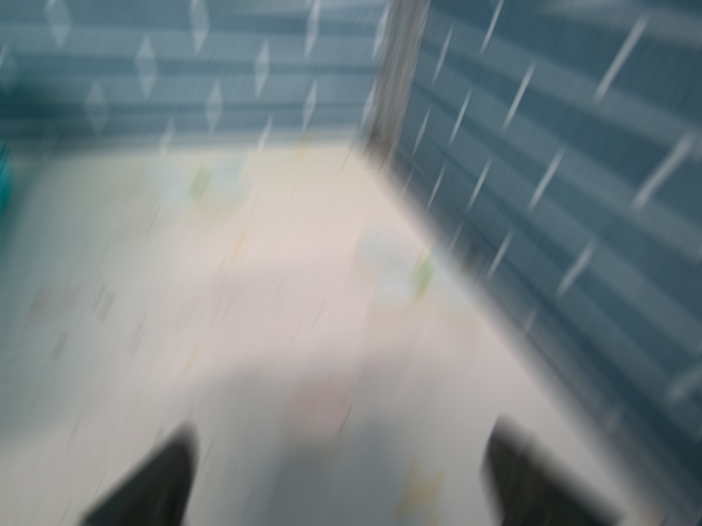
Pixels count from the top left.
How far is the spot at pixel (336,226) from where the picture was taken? Close to 293 millimeters.
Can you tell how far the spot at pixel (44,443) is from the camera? Roughly 141 millimeters from the viewpoint.
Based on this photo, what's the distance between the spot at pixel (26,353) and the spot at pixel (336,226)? Roughly 238 millimeters.
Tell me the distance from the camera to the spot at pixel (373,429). I'd say 170 millimeters.
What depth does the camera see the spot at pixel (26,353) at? 169 millimeters, roughly.
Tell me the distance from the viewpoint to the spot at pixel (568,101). About 243 millimeters.
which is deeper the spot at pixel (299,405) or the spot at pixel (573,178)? My answer is the spot at pixel (573,178).
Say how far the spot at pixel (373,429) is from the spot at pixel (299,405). 45 millimeters
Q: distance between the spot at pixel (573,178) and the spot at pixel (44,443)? Roughly 380 millimeters in a straight line.
